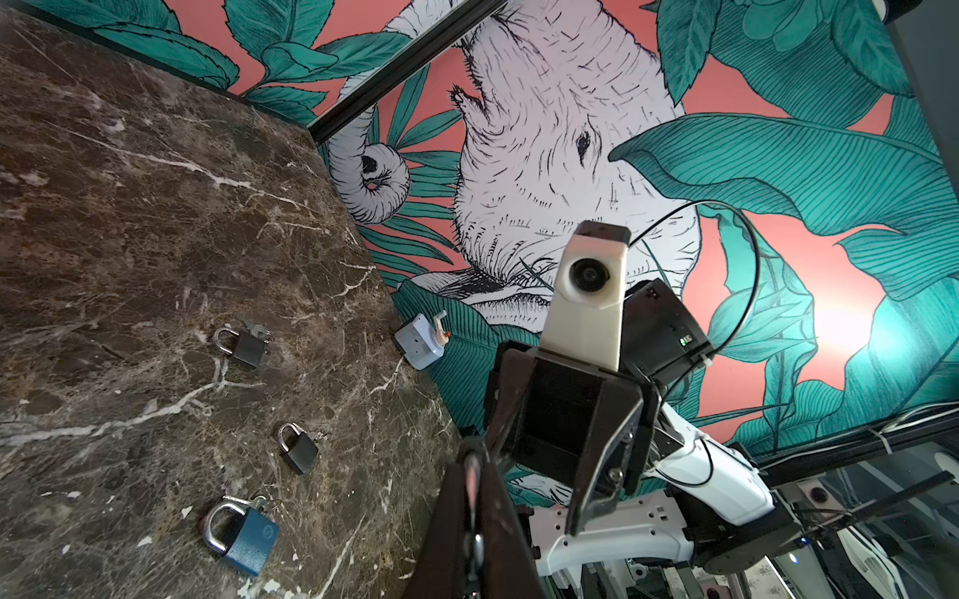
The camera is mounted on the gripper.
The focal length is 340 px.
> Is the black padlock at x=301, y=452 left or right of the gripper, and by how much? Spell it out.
Left: eighteen centimetres
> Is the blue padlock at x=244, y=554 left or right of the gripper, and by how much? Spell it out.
Left: eighteen centimetres
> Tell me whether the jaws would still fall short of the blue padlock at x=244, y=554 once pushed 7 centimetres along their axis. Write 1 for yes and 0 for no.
1
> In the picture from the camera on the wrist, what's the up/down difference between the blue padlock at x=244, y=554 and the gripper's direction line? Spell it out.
Down: twenty-two centimetres
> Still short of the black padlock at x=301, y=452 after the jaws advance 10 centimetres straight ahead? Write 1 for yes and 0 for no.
1
